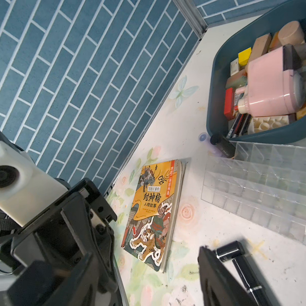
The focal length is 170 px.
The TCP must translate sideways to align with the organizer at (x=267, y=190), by 19.3 cm to the right.
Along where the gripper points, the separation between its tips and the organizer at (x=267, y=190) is 16.0 cm.
